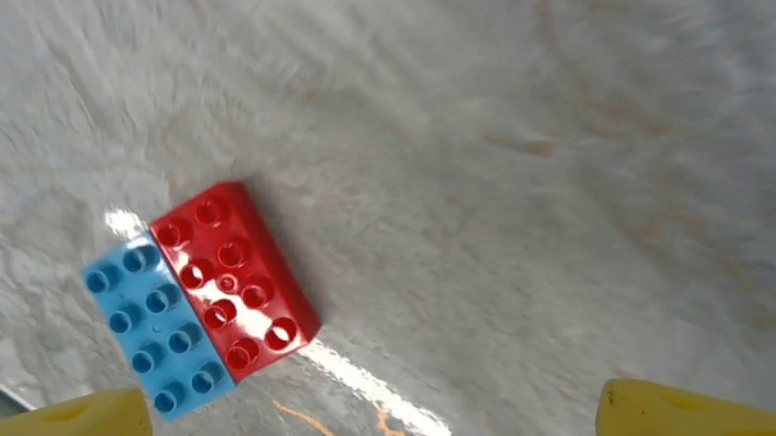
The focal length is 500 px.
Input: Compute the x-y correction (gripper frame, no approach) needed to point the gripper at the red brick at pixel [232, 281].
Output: left: 4.7cm / down: 2.1cm
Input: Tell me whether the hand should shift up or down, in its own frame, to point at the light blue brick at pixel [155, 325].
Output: down
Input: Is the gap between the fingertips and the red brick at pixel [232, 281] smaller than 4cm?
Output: no
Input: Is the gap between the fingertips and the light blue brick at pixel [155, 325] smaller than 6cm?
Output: no
